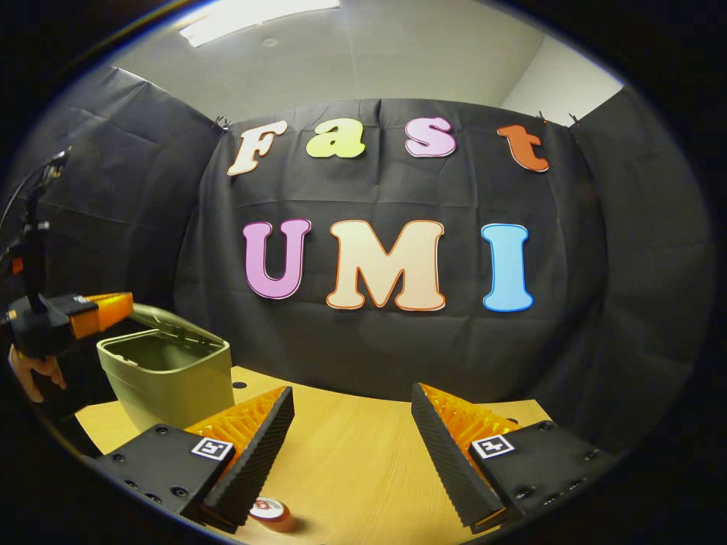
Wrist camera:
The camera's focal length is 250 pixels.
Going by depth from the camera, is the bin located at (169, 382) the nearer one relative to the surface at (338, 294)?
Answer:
Yes.
